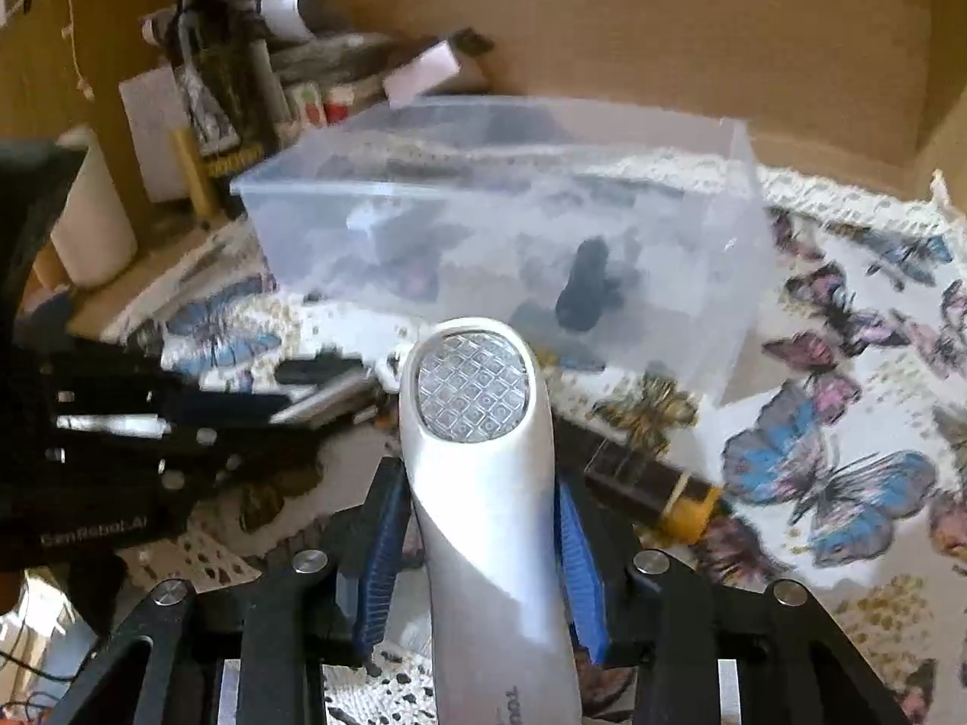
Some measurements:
> Find the depth of the pale cylinder. No need to be exact. Spell it out.
thirty-two centimetres
> Find the depth of the round gridded lens. No need to be exact. Spell it out.
eleven centimetres
> Please check if the round gridded lens's width goes beyond 5 centimetres.
no
